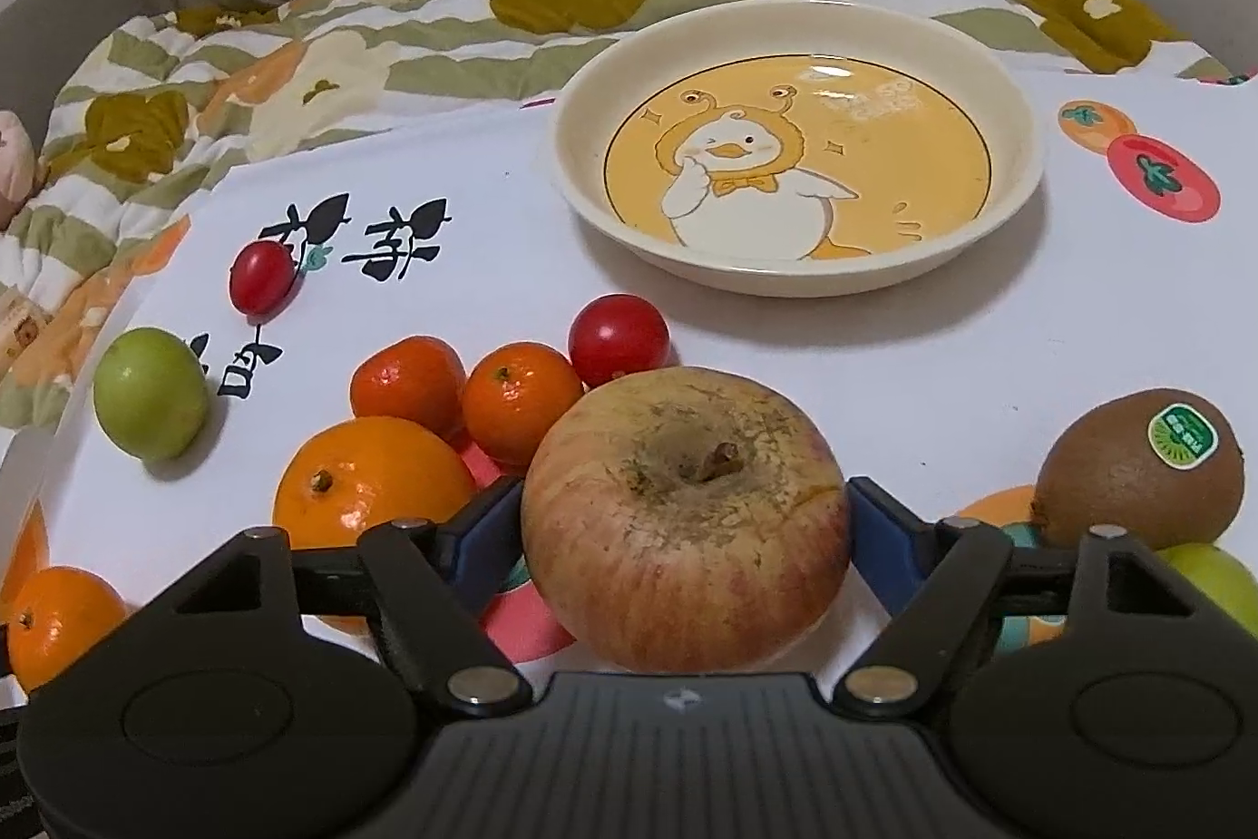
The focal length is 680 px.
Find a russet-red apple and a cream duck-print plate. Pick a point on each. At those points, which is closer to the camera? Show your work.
Russet-red apple: at (686, 517), depth ~ 10.9 cm
Cream duck-print plate: at (1015, 180), depth ~ 21.7 cm
Comparison: 10.9 < 21.7
Closer to the camera: russet-red apple
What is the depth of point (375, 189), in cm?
31.7
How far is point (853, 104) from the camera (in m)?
0.292
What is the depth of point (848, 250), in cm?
23.3
